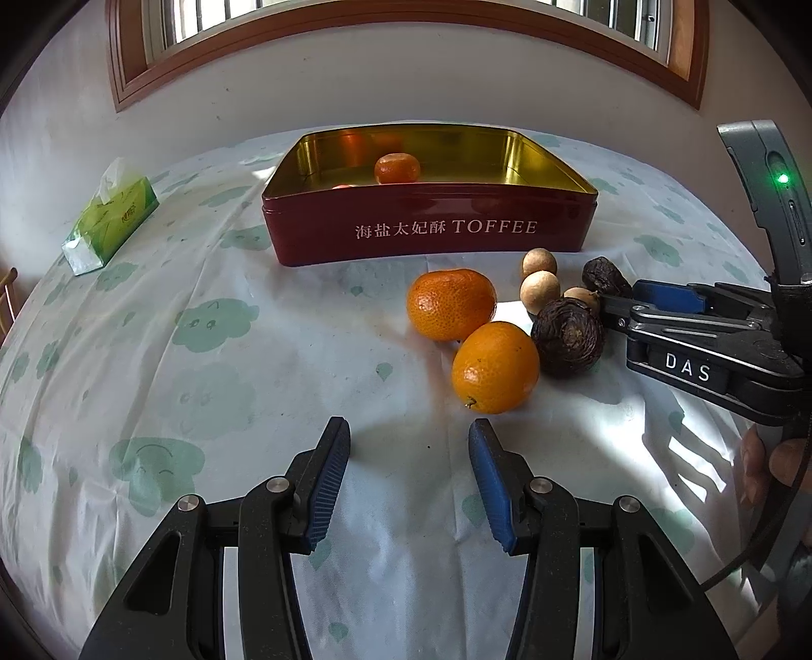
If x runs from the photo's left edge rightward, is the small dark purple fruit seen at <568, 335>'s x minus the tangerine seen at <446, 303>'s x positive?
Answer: Yes.
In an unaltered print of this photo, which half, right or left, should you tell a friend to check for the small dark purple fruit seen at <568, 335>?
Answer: Right.
